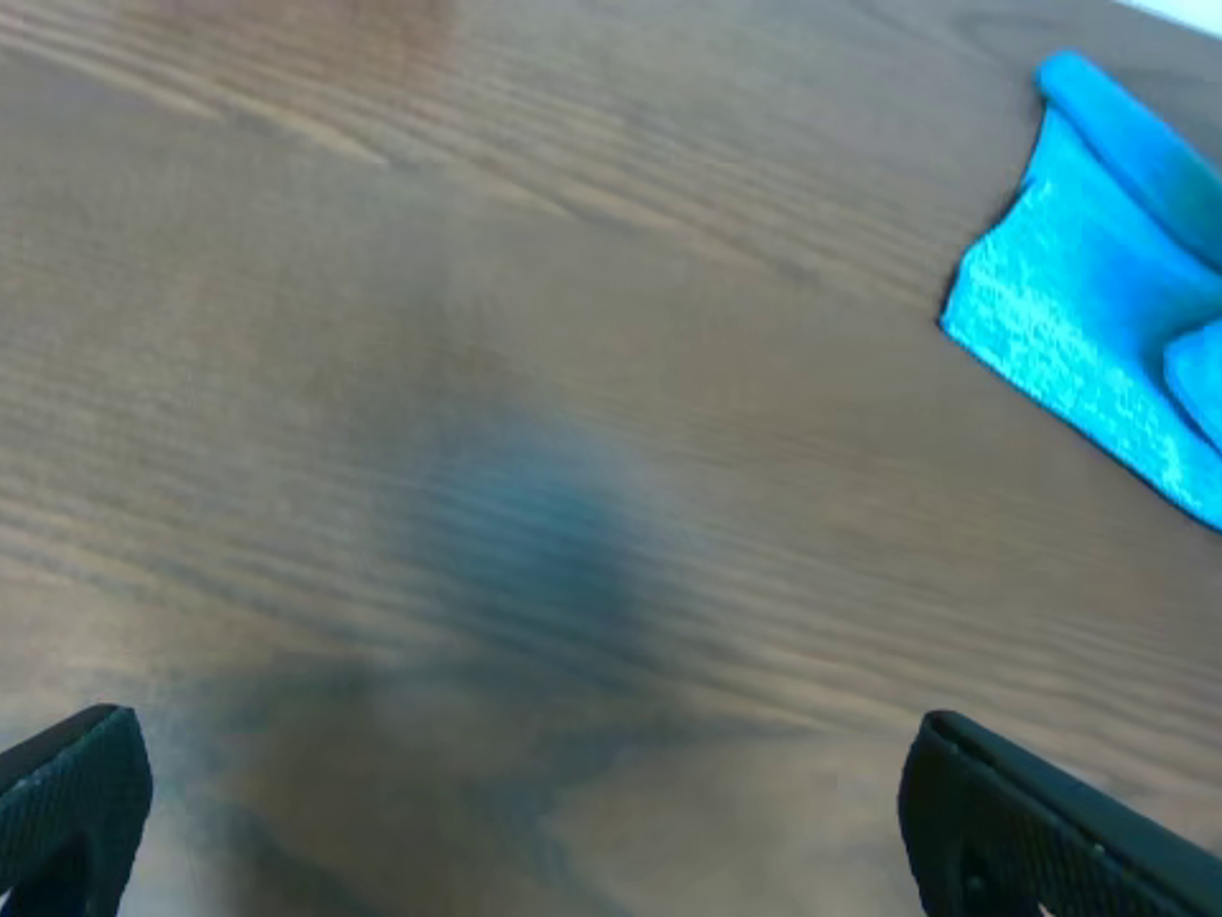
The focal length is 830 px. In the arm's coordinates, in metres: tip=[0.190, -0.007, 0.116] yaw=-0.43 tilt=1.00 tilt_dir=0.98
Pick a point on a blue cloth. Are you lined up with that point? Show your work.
Blue cloth: pixel (1136, 304)
Where the gripper would land if lowered straight down: (380, 849)
Offset right in the image ≈ 0.330 m
Offset up in the image ≈ 0.240 m
Image right, in the arm's axes = (cos(yaw), sin(yaw)) = (cos(-0.43), sin(-0.43)) = (0.909, -0.417)
Image up, in the arm's axes = (-sin(yaw), cos(yaw)) = (0.417, 0.909)
Move = offset right · image right + offset up · image up = 0.330 · (0.909, -0.417) + 0.240 · (0.417, 0.909) = (0.400, 0.081) m
Goal = tip + move = (0.190, -0.007) + (0.400, 0.081) = (0.590, 0.074) m
Length of the move = √(0.400² + 0.081²) = 0.408 m
Lined up (within 0.02 m)? 0.408 ≥ 0.02, so no
